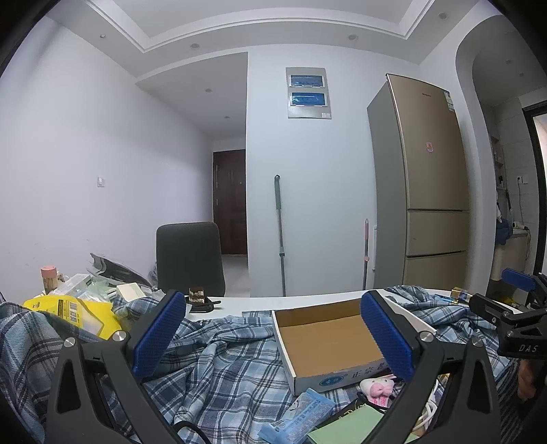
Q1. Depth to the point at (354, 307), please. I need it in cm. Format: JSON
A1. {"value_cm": 39.4}

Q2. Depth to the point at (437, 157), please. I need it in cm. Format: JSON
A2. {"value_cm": 86.6}

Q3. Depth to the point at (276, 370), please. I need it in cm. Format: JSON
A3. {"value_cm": 25.7}

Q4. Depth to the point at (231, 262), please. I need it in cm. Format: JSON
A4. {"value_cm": 394.8}

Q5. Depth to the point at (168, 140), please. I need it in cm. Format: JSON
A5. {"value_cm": 240.4}

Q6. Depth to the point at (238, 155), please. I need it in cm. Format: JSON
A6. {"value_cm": 405.4}

